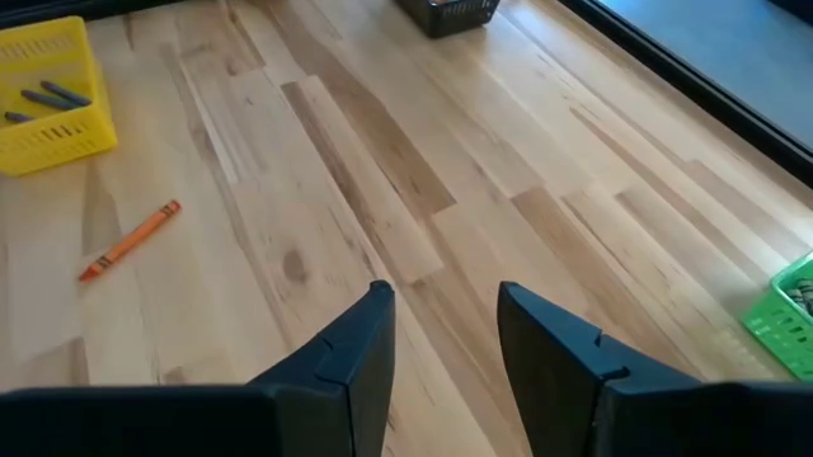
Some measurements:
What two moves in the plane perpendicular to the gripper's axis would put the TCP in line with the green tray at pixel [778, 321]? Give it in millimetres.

Go 249 millimetres to the right and 109 millimetres down.

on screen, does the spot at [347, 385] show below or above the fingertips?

The spot at [347, 385] appears below the fingertips in the photo.

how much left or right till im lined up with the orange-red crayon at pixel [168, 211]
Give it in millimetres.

226 millimetres to the left, roughly.

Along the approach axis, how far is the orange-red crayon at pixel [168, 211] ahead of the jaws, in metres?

Approx. 0.24 metres.

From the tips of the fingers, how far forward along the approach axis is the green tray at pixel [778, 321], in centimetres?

About 15 centimetres, forward only.

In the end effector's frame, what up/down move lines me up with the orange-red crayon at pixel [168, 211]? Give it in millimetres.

Move the gripper 55 millimetres down.

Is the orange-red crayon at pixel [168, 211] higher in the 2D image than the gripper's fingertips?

Yes.

